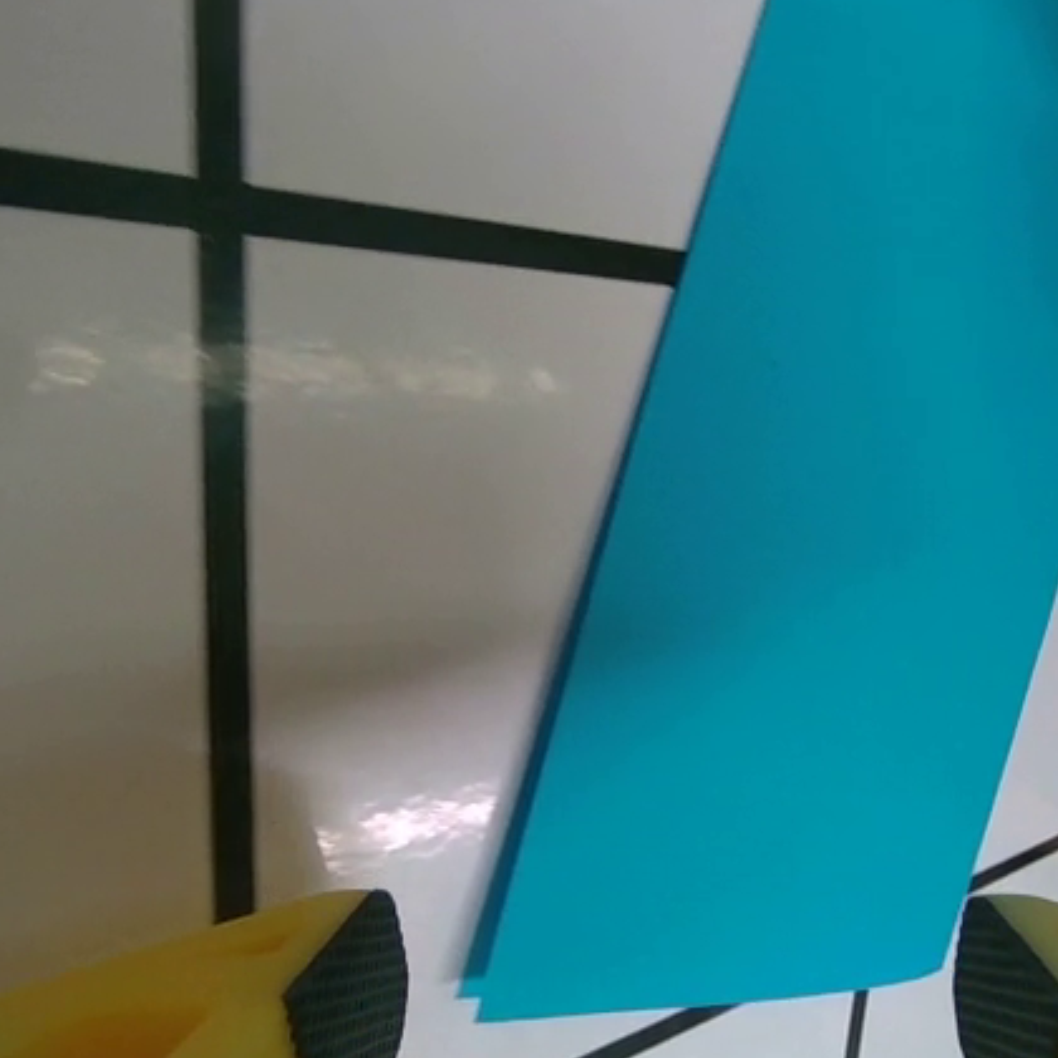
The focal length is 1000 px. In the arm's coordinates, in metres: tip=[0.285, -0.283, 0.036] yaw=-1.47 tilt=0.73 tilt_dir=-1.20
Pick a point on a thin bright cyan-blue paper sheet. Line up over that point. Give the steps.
Thin bright cyan-blue paper sheet: at (797, 668)
Where the gripper would land: (526, 826)
Gap right in the picture ~ 0.042 m
Gap up in the picture ~ 0.009 m
Picture right, in the arm's axes = (cos(yaw), sin(yaw)) = (cos(-1.47), sin(-1.47)) = (0.101, -0.995)
Picture up, in the arm's axes = (-sin(yaw), cos(yaw)) = (0.995, 0.101)
Move = gap right * picture right + gap up * picture up = 0.042 * (0.101, -0.995) + 0.009 * (0.995, 0.101) = (0.013, -0.041) m
New position = tip + move = (0.285, -0.283) + (0.013, -0.041) = (0.298, -0.324) m
Length of the move = sqrt(0.013**2 + (-0.041)**2) = 0.043 m
Lined up already (within 0.02 m)? 0.043 >= 0.02, so no
